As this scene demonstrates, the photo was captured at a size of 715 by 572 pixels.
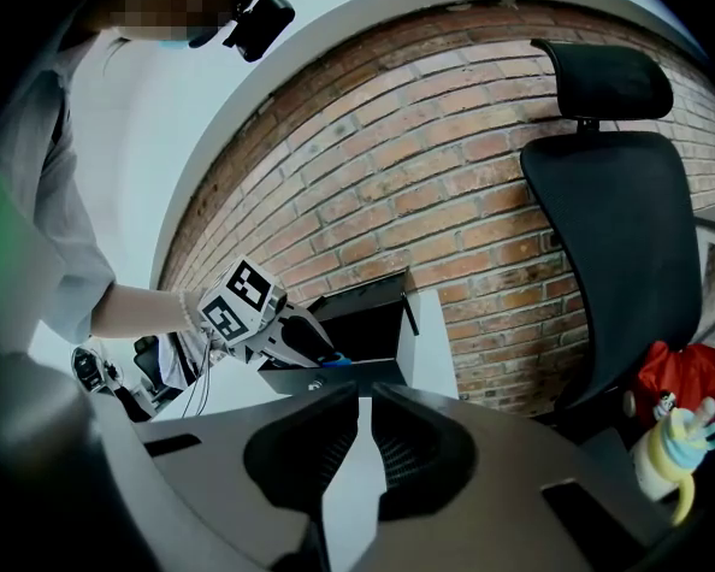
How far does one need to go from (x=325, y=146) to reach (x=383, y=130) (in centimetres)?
15.3

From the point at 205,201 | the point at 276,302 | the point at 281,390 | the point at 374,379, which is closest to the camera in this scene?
the point at 374,379

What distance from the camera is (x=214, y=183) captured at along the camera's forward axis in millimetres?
581

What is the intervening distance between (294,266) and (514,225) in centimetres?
61.4

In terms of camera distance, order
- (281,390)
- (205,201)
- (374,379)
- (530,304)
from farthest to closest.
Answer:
(205,201), (530,304), (281,390), (374,379)

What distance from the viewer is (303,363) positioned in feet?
0.773

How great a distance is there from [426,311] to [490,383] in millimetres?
414

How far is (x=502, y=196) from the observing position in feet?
1.005

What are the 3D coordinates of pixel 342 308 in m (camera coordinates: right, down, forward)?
(-0.030, 0.045, 0.352)

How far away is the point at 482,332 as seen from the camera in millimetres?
424

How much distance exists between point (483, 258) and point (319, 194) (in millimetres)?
442

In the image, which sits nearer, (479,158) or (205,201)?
(479,158)

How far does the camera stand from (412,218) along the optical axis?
39.9cm

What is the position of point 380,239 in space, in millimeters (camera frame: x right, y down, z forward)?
(58, -117, 439)

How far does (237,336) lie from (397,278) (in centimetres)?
30.6

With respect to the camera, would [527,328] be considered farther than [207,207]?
No

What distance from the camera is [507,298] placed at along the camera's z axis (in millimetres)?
372

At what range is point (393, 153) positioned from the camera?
0.358 meters

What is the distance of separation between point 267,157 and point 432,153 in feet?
1.560

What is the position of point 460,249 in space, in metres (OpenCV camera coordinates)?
(0.238, -0.085, 0.381)

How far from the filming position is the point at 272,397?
0.283m

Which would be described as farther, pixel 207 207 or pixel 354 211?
pixel 207 207

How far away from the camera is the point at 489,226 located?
340 mm
